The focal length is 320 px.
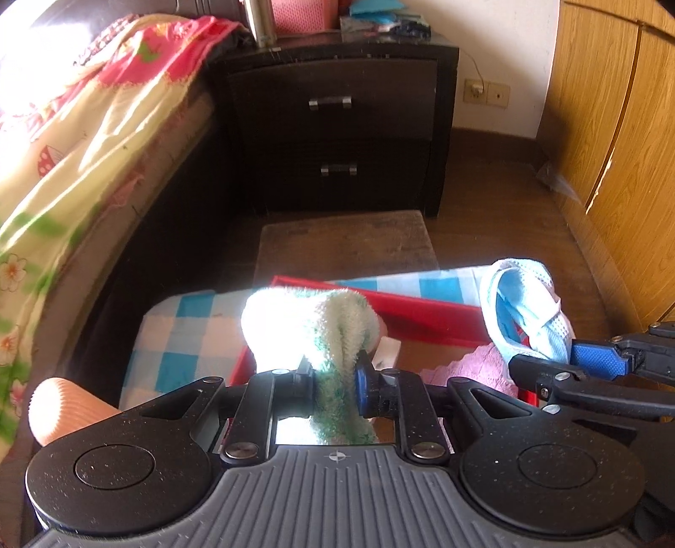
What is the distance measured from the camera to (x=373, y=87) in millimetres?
551

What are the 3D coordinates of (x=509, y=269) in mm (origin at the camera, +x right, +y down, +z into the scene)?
(86, -8, 140)

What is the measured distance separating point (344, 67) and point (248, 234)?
0.492 metres

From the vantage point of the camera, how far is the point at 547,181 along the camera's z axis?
0.879m

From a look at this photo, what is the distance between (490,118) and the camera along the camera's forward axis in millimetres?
911

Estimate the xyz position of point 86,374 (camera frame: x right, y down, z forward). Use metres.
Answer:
(-0.331, 0.119, 0.308)

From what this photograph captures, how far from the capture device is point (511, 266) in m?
0.140

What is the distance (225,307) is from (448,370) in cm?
28.2

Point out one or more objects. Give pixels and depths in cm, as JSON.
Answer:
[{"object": "fluffy green-and-white towel", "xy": [304, 320], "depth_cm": 11.6}, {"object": "red box", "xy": [422, 312], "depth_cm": 30.8}, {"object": "brown mat", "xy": [346, 240], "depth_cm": 47.5}, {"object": "dark two-drawer nightstand", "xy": [337, 126], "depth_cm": 63.8}, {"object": "floral quilt", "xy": [85, 147], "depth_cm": 38.4}, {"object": "mask", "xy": [523, 304], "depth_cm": 13.8}]

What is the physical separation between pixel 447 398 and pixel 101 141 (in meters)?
0.580

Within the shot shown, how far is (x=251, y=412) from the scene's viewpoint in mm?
74

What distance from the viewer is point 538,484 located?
42 millimetres

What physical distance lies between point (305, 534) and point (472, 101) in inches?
46.06

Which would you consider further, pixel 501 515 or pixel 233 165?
pixel 233 165

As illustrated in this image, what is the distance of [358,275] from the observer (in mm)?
432

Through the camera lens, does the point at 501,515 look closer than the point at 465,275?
Yes

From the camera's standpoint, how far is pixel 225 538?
0.036 m

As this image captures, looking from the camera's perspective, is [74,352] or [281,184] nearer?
[74,352]
